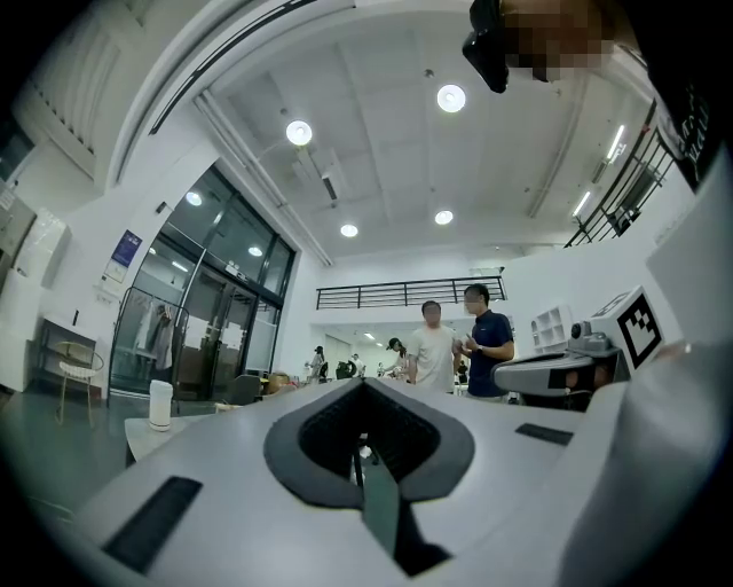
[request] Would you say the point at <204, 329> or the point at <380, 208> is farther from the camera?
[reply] the point at <380, 208>
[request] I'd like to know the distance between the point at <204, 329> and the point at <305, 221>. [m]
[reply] 4.19 meters
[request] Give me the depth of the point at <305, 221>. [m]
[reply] 5.22 meters
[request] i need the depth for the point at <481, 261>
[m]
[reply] 5.08 meters
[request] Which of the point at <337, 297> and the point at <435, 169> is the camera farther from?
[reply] the point at <337, 297>
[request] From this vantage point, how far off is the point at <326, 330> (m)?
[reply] 6.45 meters
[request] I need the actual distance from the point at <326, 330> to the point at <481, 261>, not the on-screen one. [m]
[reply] 6.06 meters
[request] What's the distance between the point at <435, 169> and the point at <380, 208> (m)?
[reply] 2.01 meters
